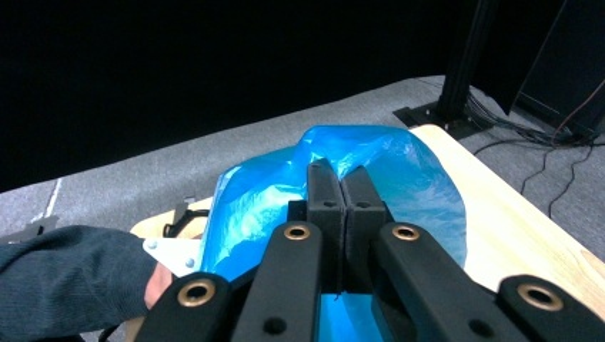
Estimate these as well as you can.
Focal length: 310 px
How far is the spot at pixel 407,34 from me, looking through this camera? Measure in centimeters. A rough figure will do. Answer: 141
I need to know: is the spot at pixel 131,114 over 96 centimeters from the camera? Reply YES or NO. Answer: YES
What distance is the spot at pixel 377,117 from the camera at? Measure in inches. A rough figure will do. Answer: 61
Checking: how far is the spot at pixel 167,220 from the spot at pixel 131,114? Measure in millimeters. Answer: 923
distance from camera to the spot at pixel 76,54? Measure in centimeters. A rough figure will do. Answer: 103
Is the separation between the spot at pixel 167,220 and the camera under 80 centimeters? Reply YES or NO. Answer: YES
